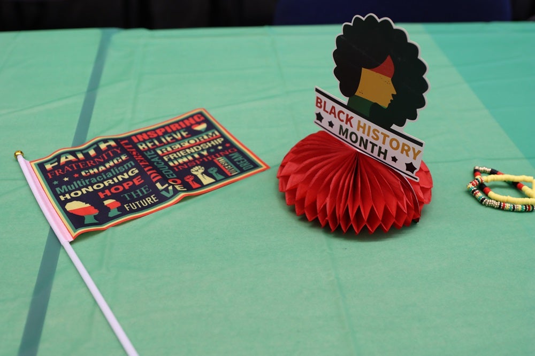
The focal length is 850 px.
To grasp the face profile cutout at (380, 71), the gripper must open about 11.0 cm.
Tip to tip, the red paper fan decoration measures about 14.3 cm.
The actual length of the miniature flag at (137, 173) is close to 22.6 cm.
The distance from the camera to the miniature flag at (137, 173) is 89.0 cm.
